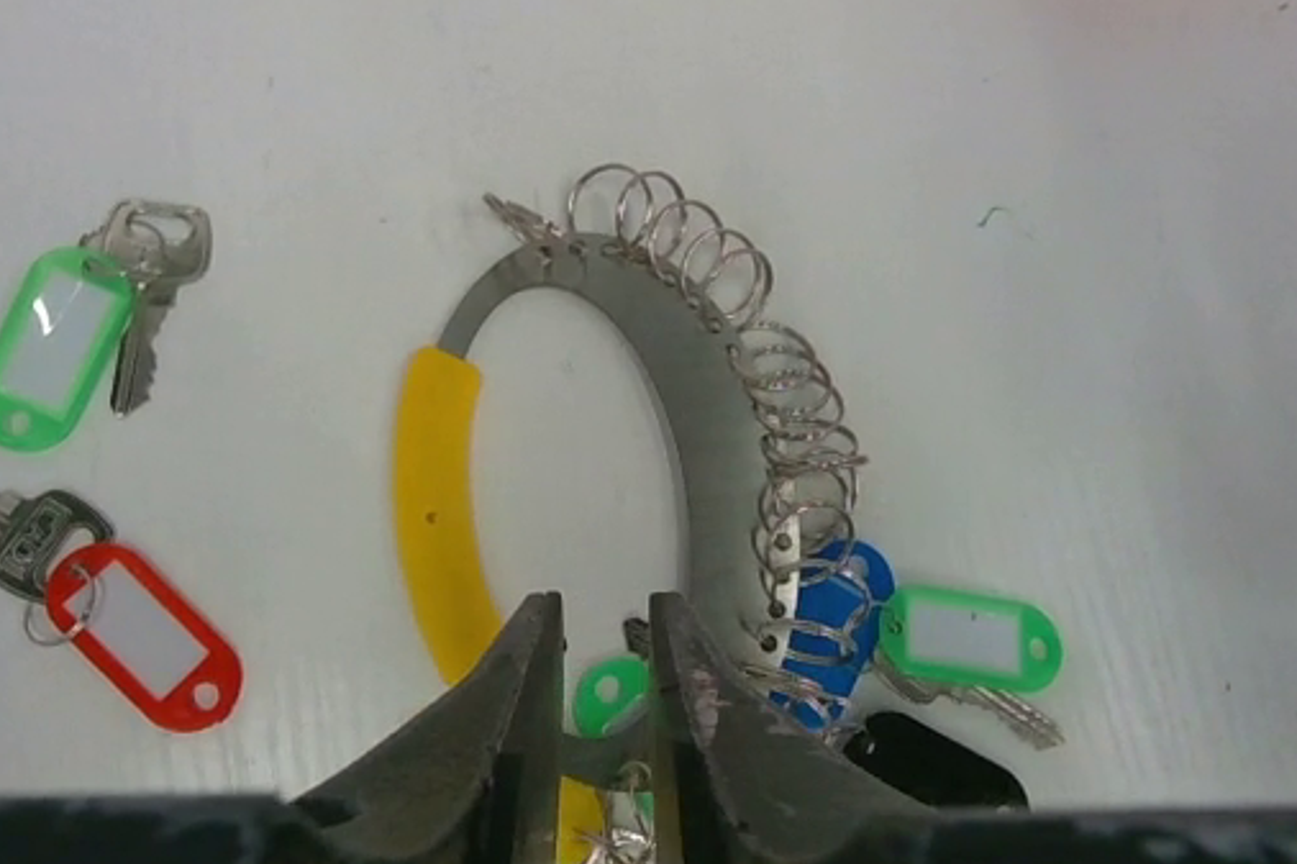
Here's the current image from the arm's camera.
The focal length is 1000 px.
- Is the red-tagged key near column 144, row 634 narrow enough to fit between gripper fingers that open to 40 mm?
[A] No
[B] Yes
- [B] Yes
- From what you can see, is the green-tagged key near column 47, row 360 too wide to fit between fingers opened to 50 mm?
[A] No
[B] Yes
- [A] No
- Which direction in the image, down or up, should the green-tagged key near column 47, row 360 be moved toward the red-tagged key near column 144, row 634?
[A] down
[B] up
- [A] down
